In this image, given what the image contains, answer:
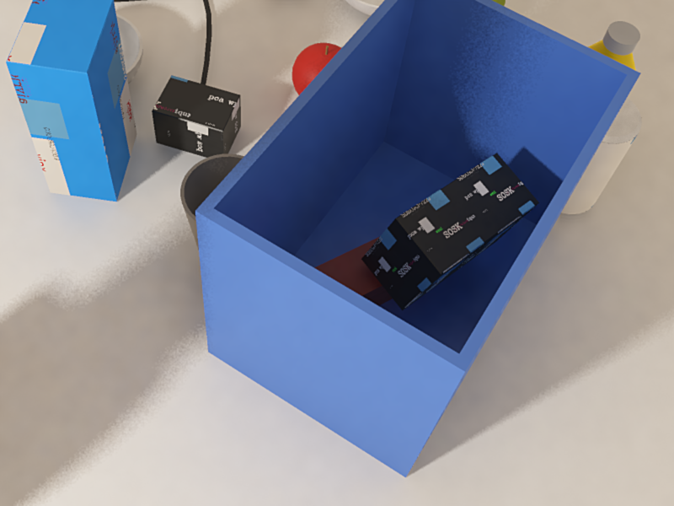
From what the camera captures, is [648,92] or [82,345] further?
[648,92]

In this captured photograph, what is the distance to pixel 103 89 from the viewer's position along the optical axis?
70.4 centimetres

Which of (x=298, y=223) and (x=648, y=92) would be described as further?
(x=648, y=92)

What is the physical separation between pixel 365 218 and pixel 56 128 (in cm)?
29.4

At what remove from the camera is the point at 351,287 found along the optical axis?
2.391ft

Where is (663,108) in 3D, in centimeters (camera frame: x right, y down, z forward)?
(36.3, -16.1, 93.5)

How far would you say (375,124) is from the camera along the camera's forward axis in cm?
80.3

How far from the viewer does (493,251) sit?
2.661ft

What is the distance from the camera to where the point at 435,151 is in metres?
0.835

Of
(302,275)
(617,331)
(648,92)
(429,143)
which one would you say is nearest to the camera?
(302,275)

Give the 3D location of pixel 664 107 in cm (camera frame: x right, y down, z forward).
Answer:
(36.5, -16.2, 93.5)

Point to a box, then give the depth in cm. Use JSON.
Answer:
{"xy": [75, 95], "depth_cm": 67.8}

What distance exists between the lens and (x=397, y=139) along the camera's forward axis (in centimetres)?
85.5

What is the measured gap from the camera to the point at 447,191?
69.1 cm

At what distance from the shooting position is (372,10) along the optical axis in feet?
3.041

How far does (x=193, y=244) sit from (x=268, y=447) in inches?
8.17

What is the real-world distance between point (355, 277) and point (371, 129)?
0.154m

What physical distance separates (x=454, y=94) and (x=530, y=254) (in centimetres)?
25.7
